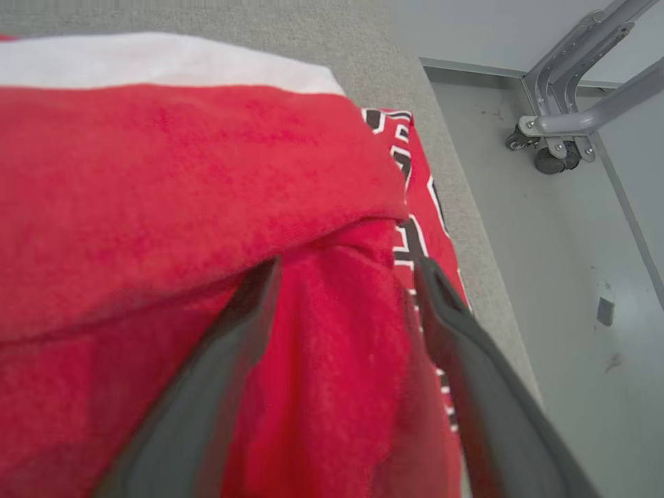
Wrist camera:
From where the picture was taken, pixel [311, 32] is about 20.1 centimeters away.
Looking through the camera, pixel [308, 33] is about 19.9 centimeters away.
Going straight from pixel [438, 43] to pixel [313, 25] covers 49.8 centimeters.
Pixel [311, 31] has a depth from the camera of 20.1 centimeters.
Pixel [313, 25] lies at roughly 20.4 centimeters from the camera.
